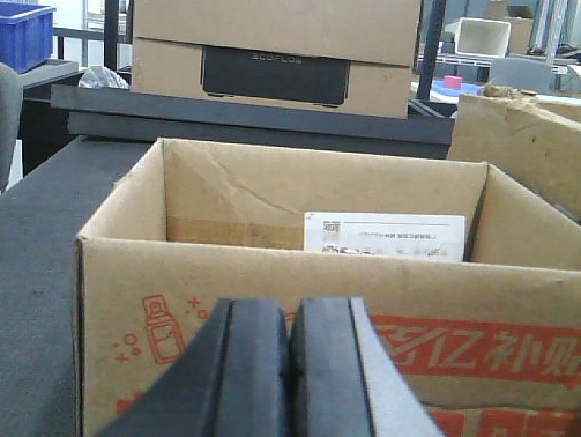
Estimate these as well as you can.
(1) distance from camera to the red-printed carton at pixel column 120, row 304?
Solution: Roughly 21.1 cm
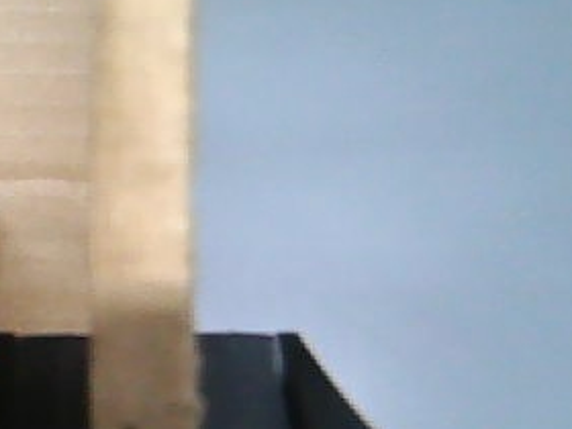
(2) distance from camera to the spot at column 50, row 60?
Solution: Roughly 25.0 cm
